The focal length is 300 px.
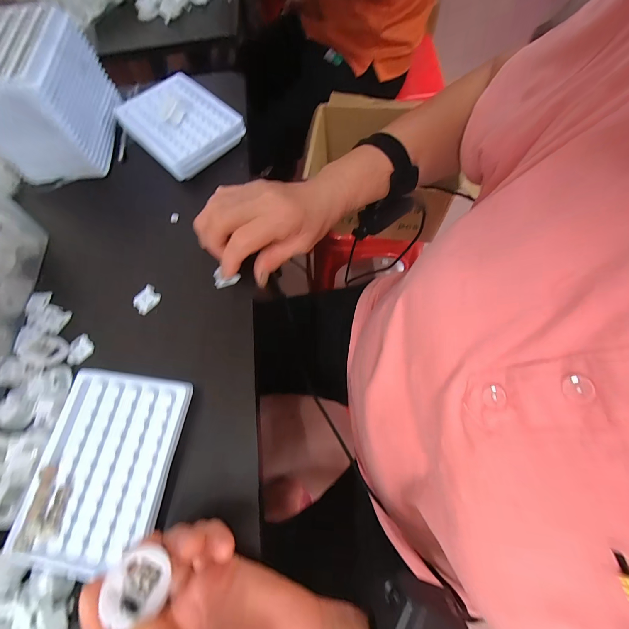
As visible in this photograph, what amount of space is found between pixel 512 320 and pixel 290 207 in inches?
7.47

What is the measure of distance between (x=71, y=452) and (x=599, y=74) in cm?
43.2

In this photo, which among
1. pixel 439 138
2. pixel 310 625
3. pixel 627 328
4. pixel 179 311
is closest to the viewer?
pixel 627 328

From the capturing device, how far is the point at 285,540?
414 mm

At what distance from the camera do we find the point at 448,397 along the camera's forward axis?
19.6 cm

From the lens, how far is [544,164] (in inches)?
7.11

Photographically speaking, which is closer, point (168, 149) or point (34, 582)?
point (34, 582)

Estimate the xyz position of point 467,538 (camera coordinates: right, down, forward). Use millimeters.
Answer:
(90, 132, 176)

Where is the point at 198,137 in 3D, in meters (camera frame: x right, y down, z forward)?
(-0.131, -0.201, 0.339)

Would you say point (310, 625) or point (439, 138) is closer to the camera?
point (310, 625)

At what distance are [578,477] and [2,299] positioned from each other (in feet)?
1.452

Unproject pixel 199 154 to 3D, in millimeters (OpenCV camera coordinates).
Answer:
(-126, -176, 329)

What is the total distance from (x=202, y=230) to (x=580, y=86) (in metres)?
0.290

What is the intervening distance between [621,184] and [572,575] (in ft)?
0.605

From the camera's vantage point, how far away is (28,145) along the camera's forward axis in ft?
1.035

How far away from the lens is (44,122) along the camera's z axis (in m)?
0.300

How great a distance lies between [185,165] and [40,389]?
257 millimetres

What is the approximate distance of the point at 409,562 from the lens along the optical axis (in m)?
0.331

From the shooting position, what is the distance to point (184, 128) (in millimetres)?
340

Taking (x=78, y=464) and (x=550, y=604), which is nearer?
(x=550, y=604)

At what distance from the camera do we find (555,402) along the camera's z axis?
0.490ft

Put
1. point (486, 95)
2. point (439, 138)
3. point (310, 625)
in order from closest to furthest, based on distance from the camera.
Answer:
1. point (310, 625)
2. point (486, 95)
3. point (439, 138)

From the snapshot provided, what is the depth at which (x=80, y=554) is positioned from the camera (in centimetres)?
20.5
